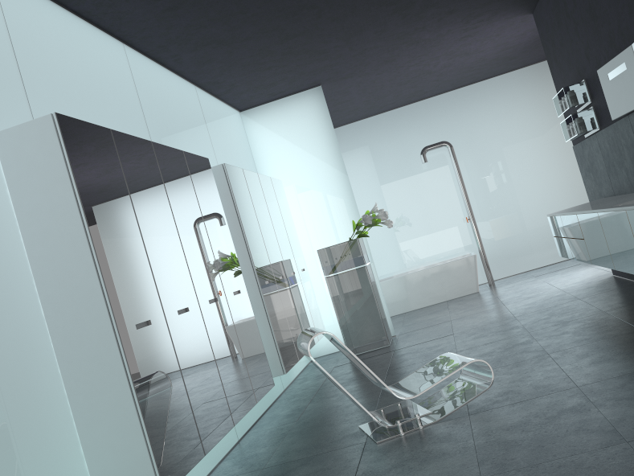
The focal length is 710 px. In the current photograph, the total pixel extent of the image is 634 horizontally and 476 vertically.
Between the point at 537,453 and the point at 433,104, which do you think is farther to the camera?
the point at 433,104

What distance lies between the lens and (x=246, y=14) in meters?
6.77

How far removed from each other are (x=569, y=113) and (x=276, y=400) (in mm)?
5027

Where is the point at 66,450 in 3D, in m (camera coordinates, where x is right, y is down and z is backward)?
(-1.35, 1.14, -3.88)

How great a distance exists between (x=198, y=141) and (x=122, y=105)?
193 centimetres

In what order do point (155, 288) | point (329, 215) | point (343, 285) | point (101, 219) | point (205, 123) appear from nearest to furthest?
point (101, 219) → point (155, 288) → point (205, 123) → point (343, 285) → point (329, 215)

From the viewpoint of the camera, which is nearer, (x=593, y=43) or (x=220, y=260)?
(x=220, y=260)

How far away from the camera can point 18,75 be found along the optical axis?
456 centimetres

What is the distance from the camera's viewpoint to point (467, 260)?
12.6 metres

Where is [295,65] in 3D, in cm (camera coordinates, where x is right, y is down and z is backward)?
(-27, -217, -896)

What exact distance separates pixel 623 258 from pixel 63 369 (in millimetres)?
4364

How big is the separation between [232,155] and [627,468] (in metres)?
6.87

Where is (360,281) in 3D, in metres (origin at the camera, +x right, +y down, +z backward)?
(0.58, 0.58, -9.46)

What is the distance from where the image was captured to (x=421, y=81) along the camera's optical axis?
1216 cm

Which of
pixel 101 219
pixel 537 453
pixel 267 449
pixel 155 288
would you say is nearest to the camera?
pixel 537 453

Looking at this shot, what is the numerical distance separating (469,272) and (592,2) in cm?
631

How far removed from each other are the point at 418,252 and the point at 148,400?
1029 centimetres

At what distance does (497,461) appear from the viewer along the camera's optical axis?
3.95 meters

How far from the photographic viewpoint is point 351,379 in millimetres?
7869

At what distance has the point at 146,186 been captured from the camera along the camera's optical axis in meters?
5.01

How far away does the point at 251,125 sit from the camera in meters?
10.5

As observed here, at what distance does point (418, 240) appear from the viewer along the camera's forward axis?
13.9 metres

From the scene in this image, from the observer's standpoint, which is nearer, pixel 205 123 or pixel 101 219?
pixel 101 219
